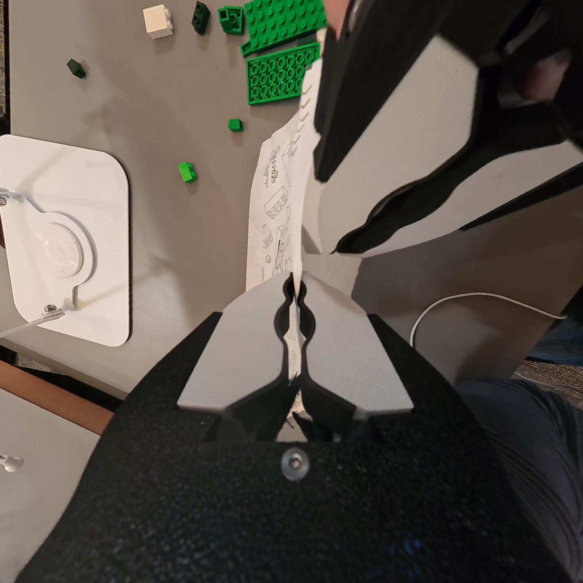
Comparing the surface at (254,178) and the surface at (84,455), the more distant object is the surface at (84,455).
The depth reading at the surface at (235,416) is 6.4 centimetres.
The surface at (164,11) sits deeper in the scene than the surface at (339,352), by 12.8 centimetres.
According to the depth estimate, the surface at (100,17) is 22.4 centimetres from the camera.
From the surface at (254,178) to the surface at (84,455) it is 39.9 centimetres.
